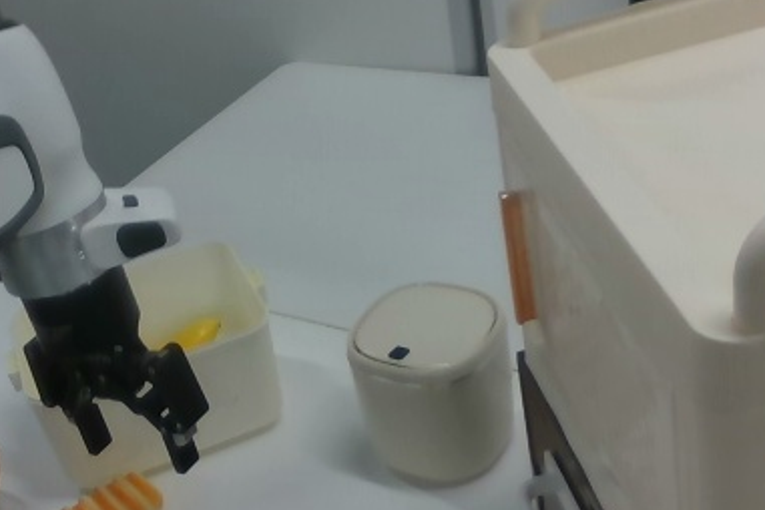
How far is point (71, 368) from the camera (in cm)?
89.5
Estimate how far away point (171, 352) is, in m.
0.84
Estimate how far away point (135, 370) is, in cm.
85.4
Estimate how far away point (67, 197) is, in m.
0.79
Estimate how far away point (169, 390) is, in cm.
83.9
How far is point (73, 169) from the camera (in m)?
0.80
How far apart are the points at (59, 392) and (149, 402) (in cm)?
10.5
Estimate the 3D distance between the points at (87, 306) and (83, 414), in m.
0.14
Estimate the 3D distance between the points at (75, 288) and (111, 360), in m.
0.07
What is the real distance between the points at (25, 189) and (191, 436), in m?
0.24
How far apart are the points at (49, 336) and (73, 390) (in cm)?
7.3
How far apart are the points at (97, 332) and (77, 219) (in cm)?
8.4
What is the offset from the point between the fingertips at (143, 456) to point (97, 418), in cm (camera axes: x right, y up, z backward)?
-3.8, 2.7, -2.0
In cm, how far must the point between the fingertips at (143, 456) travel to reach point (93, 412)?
5.4
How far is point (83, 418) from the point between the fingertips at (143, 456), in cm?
5.5
